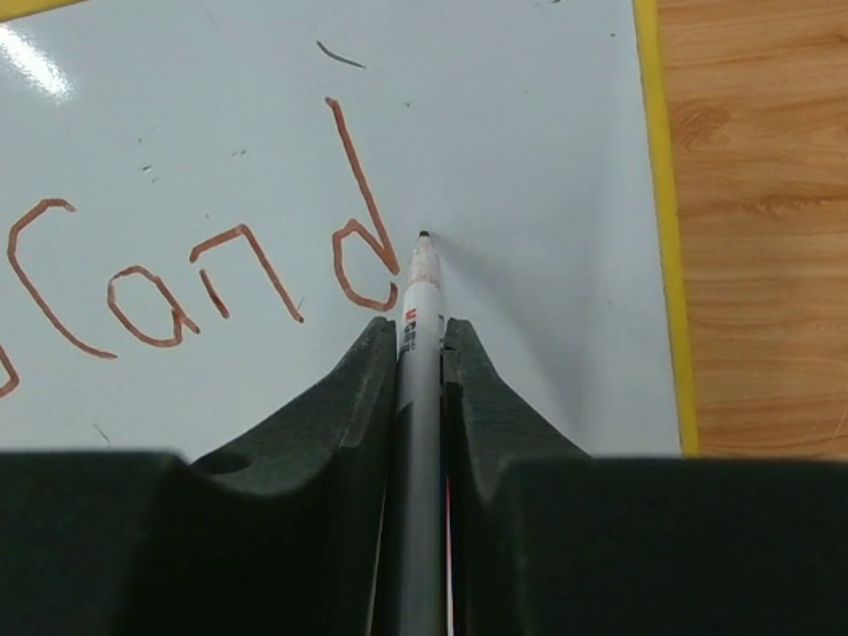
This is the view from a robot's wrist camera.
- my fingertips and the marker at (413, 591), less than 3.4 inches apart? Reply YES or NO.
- YES
